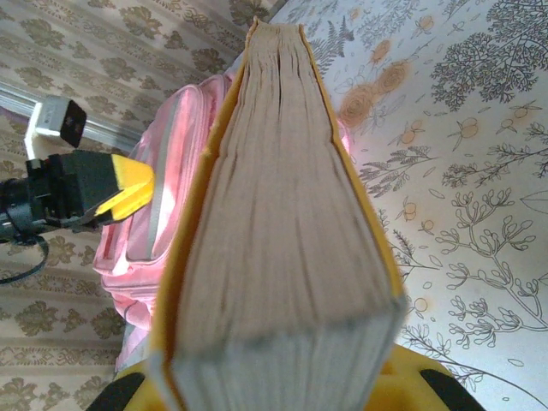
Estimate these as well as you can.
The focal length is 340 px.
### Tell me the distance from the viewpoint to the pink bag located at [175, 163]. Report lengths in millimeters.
355 millimeters

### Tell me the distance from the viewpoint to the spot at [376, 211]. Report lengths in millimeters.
274 millimeters

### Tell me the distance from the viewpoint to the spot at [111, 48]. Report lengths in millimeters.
649 millimeters

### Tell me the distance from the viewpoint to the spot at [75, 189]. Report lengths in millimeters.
296 millimeters

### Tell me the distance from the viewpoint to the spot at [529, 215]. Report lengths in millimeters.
188 millimeters

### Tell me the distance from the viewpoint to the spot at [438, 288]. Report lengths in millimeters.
217 millimeters

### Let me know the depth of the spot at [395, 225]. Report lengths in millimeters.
256 millimeters

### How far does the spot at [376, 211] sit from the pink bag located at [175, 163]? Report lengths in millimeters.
211 millimeters

